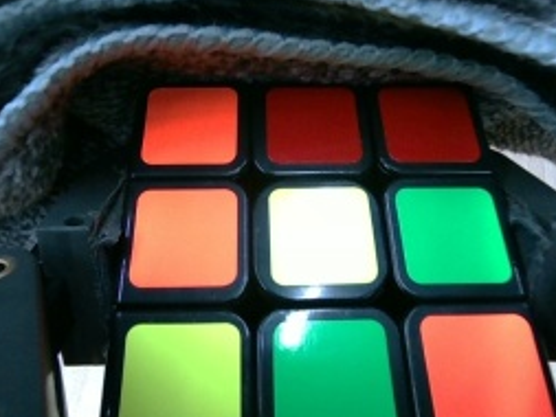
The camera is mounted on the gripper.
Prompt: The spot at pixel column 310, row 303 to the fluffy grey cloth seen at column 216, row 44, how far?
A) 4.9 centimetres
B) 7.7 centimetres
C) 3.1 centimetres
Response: A

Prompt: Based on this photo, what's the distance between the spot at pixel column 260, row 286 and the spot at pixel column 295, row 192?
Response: 1.8 centimetres

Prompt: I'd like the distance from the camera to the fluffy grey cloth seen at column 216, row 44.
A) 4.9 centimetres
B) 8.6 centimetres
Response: B

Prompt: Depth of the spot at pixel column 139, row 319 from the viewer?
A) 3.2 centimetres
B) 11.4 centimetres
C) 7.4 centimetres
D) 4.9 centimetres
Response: C

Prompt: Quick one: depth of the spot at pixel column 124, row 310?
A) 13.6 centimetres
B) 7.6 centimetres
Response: B

